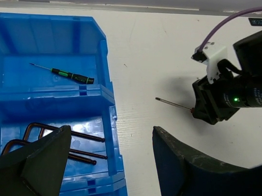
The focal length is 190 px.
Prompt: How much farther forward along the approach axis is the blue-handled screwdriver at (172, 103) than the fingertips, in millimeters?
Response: 231mm.

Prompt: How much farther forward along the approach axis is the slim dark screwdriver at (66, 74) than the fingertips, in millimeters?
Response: 249mm.

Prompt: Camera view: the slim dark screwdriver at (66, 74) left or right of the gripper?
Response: Left.

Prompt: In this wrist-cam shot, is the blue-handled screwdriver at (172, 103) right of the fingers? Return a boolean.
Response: True

